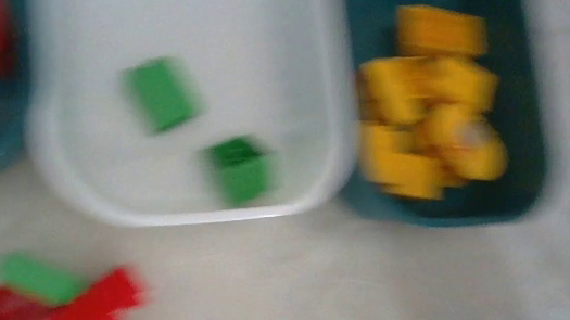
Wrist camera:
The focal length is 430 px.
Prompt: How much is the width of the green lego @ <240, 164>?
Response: 1.4 inches.

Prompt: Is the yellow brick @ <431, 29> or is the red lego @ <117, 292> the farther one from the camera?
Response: The yellow brick.

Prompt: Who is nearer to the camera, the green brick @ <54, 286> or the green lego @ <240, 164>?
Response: The green brick.

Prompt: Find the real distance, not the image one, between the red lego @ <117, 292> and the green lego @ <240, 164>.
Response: 4.0 inches.

